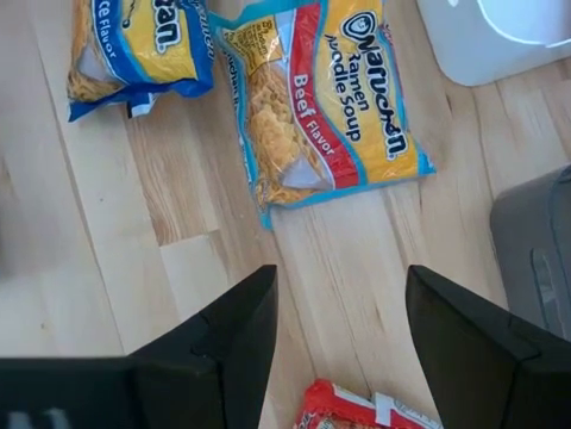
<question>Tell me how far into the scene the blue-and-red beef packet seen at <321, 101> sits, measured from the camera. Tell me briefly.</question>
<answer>22.6 centimetres.</answer>
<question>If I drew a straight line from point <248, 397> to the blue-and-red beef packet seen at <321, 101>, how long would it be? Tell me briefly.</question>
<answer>Roughly 18.5 centimetres.</answer>
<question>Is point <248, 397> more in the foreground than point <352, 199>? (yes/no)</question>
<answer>yes</answer>
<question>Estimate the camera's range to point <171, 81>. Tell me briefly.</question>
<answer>Roughly 21.8 centimetres from the viewpoint.</answer>
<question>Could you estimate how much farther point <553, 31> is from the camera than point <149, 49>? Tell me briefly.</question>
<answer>That's about 3.2 centimetres.</answer>
